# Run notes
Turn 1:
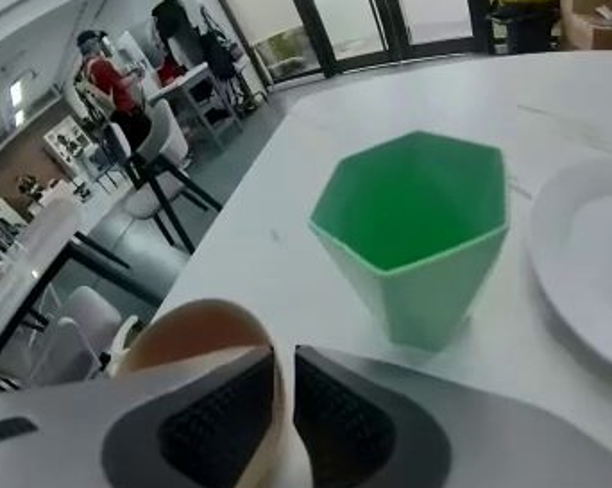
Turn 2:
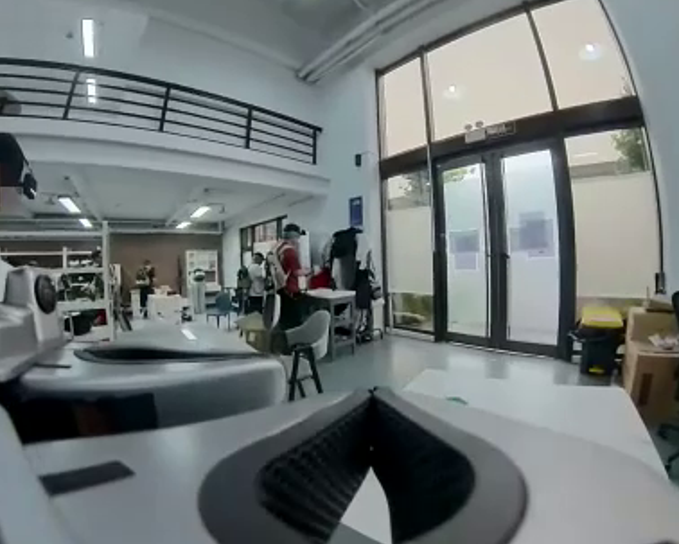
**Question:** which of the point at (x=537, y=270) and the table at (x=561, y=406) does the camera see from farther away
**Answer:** the point at (x=537, y=270)

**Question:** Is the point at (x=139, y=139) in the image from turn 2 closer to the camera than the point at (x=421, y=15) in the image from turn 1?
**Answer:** no

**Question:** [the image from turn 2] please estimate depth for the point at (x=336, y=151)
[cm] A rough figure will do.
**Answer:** 437 cm

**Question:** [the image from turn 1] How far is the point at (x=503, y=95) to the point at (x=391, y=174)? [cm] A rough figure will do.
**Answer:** 26 cm

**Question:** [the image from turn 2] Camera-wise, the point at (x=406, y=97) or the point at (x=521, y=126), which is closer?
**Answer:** the point at (x=521, y=126)

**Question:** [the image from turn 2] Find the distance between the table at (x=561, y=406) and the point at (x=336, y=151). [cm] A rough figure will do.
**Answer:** 457 cm

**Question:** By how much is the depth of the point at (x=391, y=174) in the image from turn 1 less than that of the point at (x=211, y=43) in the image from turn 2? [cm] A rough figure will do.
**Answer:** 311 cm

